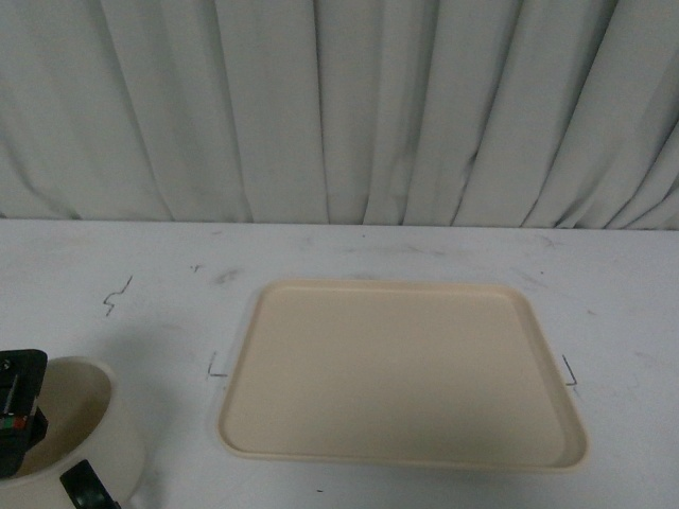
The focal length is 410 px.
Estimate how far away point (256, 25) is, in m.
0.421
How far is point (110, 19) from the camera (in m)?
0.433
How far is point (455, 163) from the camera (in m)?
0.515
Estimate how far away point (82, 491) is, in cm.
24.2
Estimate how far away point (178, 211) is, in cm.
59.4
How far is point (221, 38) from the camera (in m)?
0.442
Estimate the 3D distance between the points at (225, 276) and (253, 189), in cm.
12.3
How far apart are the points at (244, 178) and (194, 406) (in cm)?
29.8
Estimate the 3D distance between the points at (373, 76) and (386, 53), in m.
0.030
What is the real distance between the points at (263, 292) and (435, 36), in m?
0.338
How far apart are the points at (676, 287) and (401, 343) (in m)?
0.390
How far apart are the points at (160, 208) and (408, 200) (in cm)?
35.8
